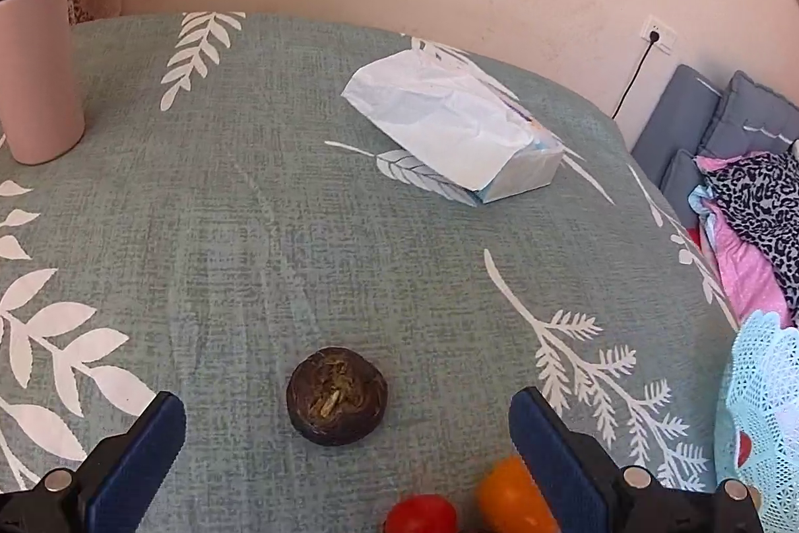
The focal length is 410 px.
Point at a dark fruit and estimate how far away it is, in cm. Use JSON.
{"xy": [334, 394], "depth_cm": 14.9}
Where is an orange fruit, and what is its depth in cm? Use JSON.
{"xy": [514, 507], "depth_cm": 12.9}
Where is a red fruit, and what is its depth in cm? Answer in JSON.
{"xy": [422, 522], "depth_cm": 12.5}
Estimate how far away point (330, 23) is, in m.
0.365
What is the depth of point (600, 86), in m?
1.023
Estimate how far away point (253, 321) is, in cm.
18.6
